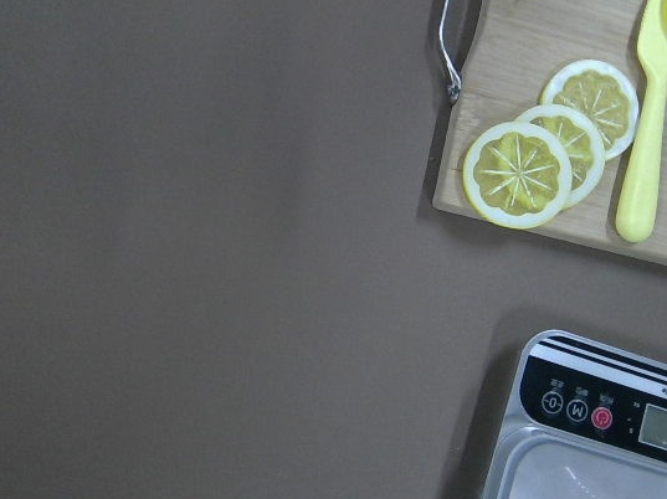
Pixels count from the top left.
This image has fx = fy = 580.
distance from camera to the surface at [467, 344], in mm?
Approximately 324 mm
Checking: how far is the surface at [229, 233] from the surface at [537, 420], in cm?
Approximately 19.3 cm
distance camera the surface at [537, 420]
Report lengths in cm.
Approximately 30.1 cm
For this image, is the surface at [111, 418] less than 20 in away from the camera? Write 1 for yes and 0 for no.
1
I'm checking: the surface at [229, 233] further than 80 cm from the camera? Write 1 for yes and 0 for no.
0
